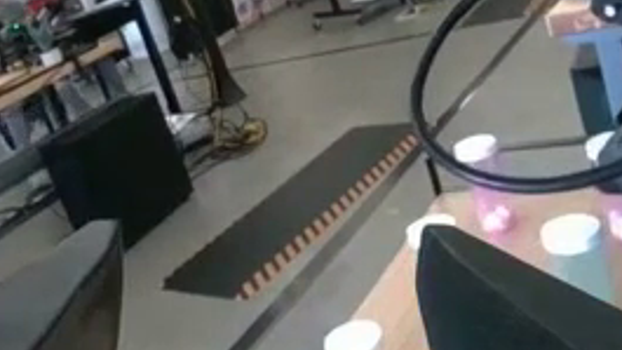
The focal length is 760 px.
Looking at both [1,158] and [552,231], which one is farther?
[1,158]

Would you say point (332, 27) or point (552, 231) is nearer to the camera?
point (552, 231)

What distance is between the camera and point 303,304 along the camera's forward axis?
2.49 metres

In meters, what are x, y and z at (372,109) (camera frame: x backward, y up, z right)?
(-4.060, 0.350, 0.307)

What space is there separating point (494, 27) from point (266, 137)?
1532mm

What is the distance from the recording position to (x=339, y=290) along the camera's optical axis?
2.49 m

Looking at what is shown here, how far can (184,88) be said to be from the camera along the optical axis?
15.698 ft

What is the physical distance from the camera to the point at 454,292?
98 millimetres

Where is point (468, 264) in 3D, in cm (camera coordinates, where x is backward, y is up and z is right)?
(-9.5, -1.1, 1.9)

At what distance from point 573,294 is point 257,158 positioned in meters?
3.87

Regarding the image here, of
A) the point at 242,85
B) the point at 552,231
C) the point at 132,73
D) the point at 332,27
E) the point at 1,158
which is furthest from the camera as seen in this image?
the point at 332,27

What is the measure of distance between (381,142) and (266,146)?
76.0 cm

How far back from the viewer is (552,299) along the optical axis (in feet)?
0.28

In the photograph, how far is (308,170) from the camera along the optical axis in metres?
3.57

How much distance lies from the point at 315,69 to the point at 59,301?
506.7 cm

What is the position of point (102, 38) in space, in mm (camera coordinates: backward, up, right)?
(-3843, 711, -1094)

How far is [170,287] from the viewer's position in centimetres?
289.0

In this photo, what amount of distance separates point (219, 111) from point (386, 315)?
4.32 m

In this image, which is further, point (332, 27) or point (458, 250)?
point (332, 27)

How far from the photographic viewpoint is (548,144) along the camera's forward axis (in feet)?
9.64

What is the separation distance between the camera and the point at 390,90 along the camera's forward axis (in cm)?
425.0

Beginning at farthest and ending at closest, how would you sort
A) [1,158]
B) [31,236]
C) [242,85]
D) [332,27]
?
[332,27]
[242,85]
[31,236]
[1,158]

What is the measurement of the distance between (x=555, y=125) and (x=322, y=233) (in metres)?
0.99
